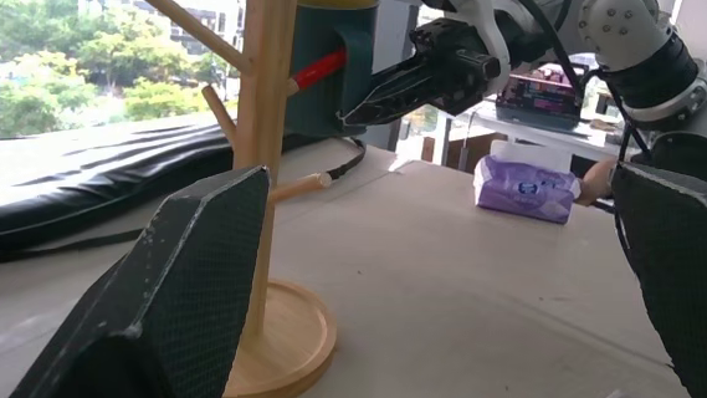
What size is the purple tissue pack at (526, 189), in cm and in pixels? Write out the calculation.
True size ≈ 13.1 cm
Edges: (474, 179), (574, 199)
Size in pixels = √((574 − 474)² + (199 − 179)²) = 102 px
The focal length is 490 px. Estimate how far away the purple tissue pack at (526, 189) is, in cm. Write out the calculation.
Depth = focal length × true size ÷ size in pixels = 490 × 13.1 ÷ 102 = 62.9 cm
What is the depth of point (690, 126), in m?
0.36
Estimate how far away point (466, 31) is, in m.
0.34
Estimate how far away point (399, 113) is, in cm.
33.7
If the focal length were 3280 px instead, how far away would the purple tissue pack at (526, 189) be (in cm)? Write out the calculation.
Depth = focal length × true size ÷ size in pixels = 3280 × 13.1 ÷ 102 = 421.3 cm
